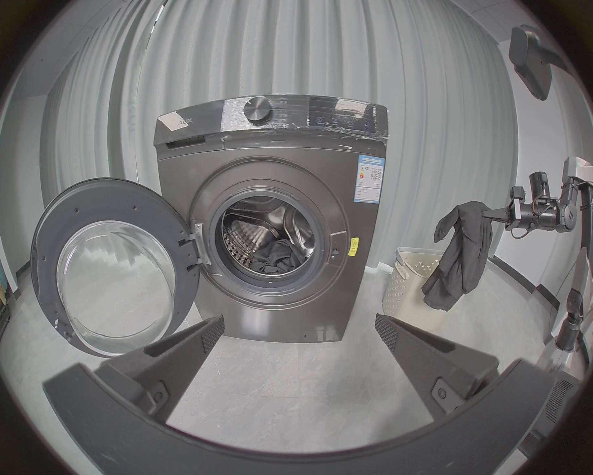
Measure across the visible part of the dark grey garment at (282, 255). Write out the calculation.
Physical size ≈ 18.8 cm
Edges: (254, 270), (298, 248)
Size in pixels = √((298 - 254)² + (270 - 248)²) = 49 px
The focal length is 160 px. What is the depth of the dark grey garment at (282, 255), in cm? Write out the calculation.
Distance = focal length × physical size / size in pixels = 160 × 18.8 / 49 = 61.4 cm
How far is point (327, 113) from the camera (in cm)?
28.9
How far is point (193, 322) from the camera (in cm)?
64.4
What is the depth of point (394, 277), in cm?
69.0
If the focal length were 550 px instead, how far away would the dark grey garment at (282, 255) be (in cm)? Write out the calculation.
Distance = focal length × physical size / size in pixels = 550 × 18.8 / 49 = 211.0 cm
